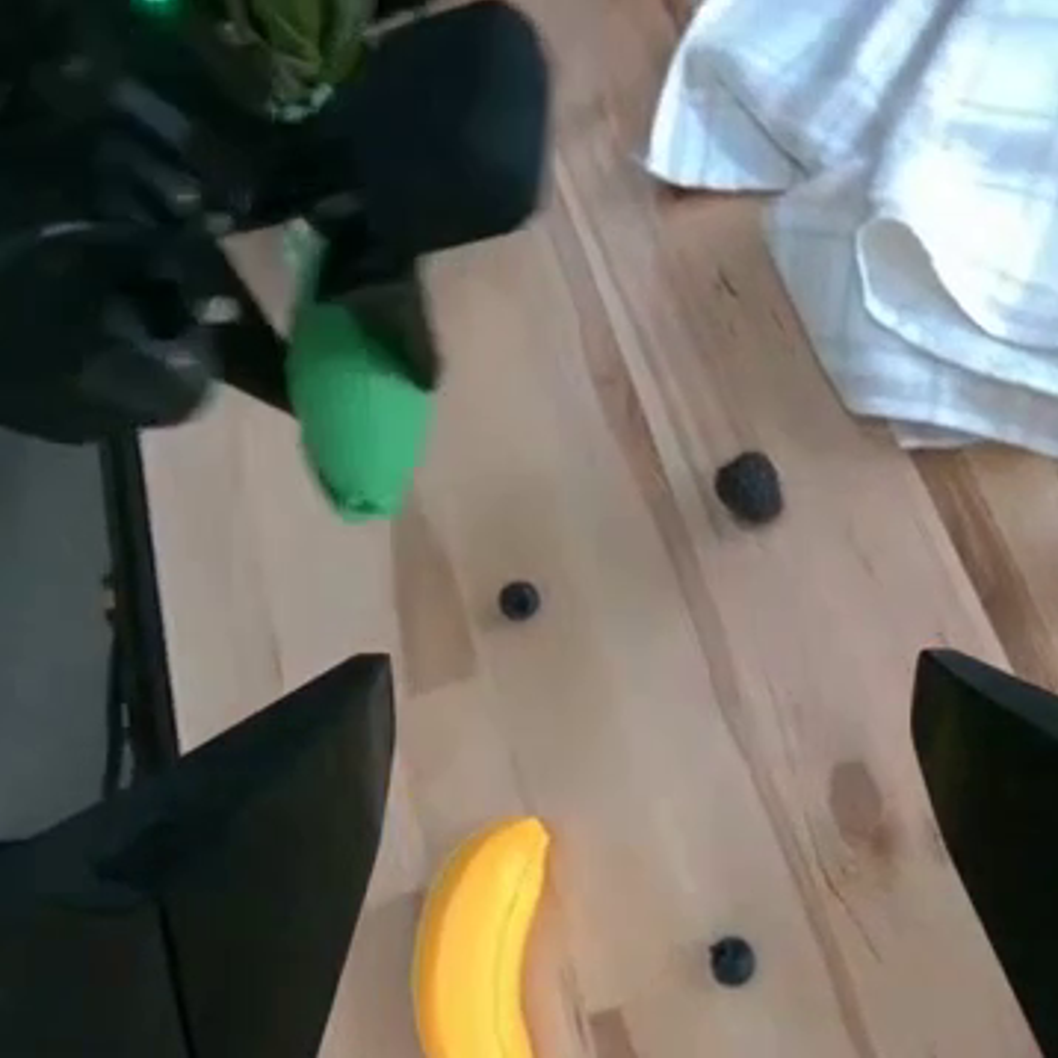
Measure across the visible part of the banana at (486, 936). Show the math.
True size ≈ 3.5 cm
Edges: (419, 931), (525, 940)
Size in the image = √((525 − 419)² + (940 − 931)²) = 106 px
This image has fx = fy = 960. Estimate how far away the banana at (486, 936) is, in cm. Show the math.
Distance from the camera = focal length × true size / size in the image = 960 × 3.5 / 106 = 31.7 cm
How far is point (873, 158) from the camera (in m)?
0.36
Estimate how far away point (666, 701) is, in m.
0.35
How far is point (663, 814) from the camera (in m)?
0.34
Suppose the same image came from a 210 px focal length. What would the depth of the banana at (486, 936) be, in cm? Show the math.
Distance from the camera = focal length × true size / size in the image = 210 × 3.5 / 106 = 6.9 cm
